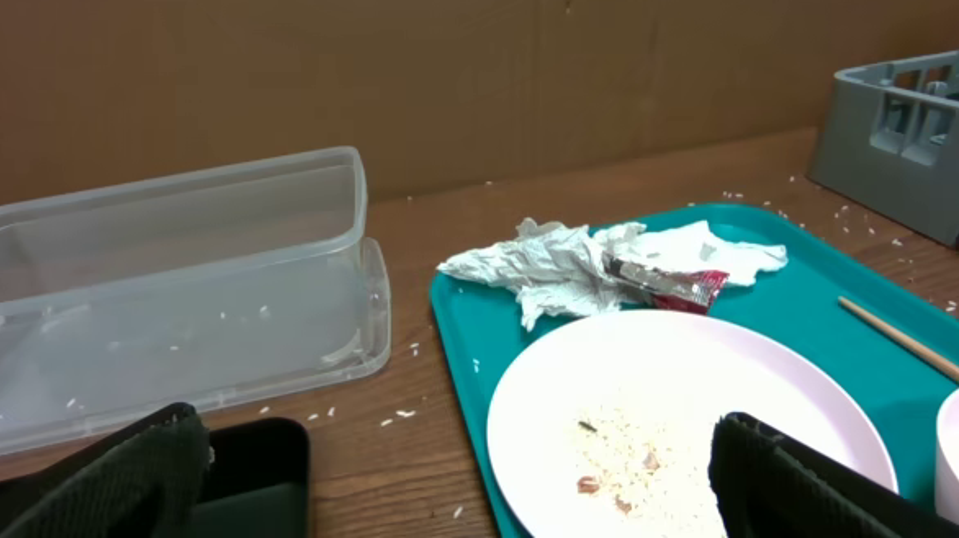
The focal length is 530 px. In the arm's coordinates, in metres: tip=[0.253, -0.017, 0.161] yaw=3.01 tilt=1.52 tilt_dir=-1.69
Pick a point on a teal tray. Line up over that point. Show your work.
Teal tray: at (787, 308)
Spot straight below the gripper: below the picture
Offset right in the picture ≈ 0.211 m
Offset up in the picture ≈ 0.234 m
Picture right, in the arm's axes = (cos(yaw), sin(yaw)) = (cos(3.01), sin(3.01)) = (-0.991, 0.131)
Picture up, in the arm's axes = (-sin(yaw), cos(yaw)) = (-0.131, -0.991)
Move = offset right × picture right + offset up × picture up = 0.211 × (-0.991, 0.131) + 0.234 × (-0.131, -0.991) = (-0.240, -0.204) m
Goal = tip + move = (0.253, -0.017) + (-0.240, -0.204) = (0.013, -0.221) m
Length of the move = √((-0.240)² + (-0.204)²) = 0.315 m
Lined up already (within 0.02 m)? 0.315 ≥ 0.02, so no
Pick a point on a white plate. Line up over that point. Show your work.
White plate: at (657, 350)
Spot straight below the gripper: below the picture
Offset right in the picture ≈ 0.106 m
Offset up in the picture ≈ 0.189 m
Picture right, in the arm's axes = (cos(yaw), sin(yaw)) = (cos(3.01), sin(3.01)) = (-0.991, 0.131)
Picture up, in the arm's axes = (-sin(yaw), cos(yaw)) = (-0.131, -0.991)
Move = offset right × picture right + offset up × picture up = 0.106 × (-0.991, 0.131) + 0.189 × (-0.131, -0.991) = (-0.130, -0.173) m
Goal = tip + move = (0.253, -0.017) + (-0.130, -0.173) = (0.123, -0.190) m
Length of the move = √((-0.130)² + (-0.173)²) = 0.216 m
Lined up already (within 0.02 m)? 0.216 ≥ 0.02, so no
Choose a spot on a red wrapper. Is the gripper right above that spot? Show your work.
Red wrapper: at (663, 290)
Spot straight below the gripper: below the picture
Offset right in the picture ≈ 0.121 m
Offset up in the picture ≈ 0.227 m
Picture right, in the arm's axes = (cos(yaw), sin(yaw)) = (cos(3.01), sin(3.01)) = (-0.991, 0.131)
Picture up, in the arm's axes = (-sin(yaw), cos(yaw)) = (-0.131, -0.991)
Move = offset right × picture right + offset up × picture up = 0.121 × (-0.991, 0.131) + 0.227 × (-0.131, -0.991) = (-0.150, -0.209) m
Goal = tip + move = (0.253, -0.017) + (-0.150, -0.209) = (0.103, -0.226) m
Length of the move = √((-0.150)² + (-0.209)²) = 0.257 m
Lined up (within 0.02 m)? 0.257 ≥ 0.02, so no
